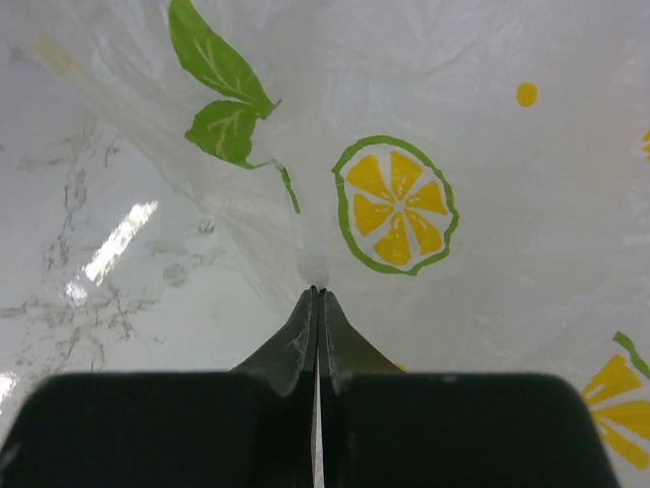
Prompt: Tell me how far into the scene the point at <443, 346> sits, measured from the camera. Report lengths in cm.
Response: 22.6 centimetres

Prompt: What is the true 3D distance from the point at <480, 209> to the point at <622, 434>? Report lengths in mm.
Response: 170 millimetres

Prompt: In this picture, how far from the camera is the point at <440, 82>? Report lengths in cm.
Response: 21.3 centimetres

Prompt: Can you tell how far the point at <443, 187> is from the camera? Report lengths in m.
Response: 0.218 metres

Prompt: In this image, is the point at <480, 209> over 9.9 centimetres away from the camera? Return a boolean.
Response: true

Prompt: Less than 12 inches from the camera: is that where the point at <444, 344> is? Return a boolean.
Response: true

